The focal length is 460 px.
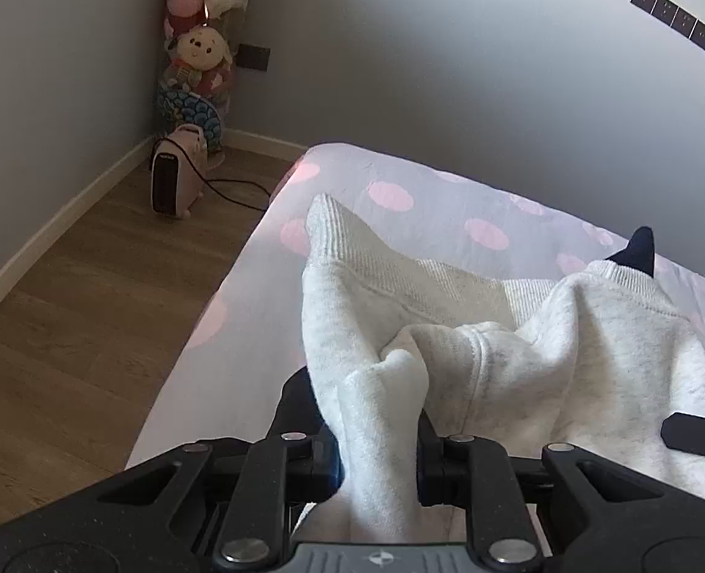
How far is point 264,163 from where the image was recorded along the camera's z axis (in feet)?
5.371

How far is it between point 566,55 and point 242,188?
1180 millimetres

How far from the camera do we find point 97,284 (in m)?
1.039

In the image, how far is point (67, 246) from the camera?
1.104m

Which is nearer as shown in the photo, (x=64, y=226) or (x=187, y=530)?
(x=187, y=530)

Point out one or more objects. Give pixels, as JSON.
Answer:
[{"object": "pale grey fleece sweatshirt", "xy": [530, 341]}]

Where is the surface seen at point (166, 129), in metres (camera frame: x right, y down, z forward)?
(-0.647, -0.548, 1.416)

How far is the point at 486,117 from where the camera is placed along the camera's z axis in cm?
143.8

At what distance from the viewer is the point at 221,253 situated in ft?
4.012

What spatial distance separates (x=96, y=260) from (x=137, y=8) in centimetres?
75.3

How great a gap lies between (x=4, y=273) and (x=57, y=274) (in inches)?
6.10

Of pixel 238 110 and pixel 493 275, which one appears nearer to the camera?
pixel 493 275

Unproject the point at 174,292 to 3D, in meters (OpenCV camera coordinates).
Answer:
(-0.447, 0.012, 1.079)

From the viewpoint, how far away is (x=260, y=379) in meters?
0.391

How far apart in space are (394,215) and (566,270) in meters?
0.280

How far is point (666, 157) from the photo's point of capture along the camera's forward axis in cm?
135.5

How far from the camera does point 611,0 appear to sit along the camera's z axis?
1.085m

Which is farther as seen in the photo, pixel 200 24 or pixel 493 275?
pixel 200 24
